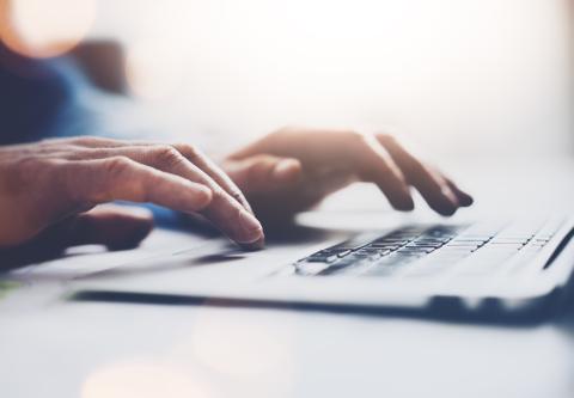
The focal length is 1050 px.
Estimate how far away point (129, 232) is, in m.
0.596
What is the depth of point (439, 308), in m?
0.426
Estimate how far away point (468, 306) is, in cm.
42.1
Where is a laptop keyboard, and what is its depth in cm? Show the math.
Pixel: (432, 249)
Edge pixels: (293, 265), (554, 234)
Size in the image = √((554 - 293)² + (265 - 234)²) = 263 px
Real size ≈ 12.5 cm
Distance = focal length · real size / size in the image = 1050 · 12.5 / 263 = 49.9 cm
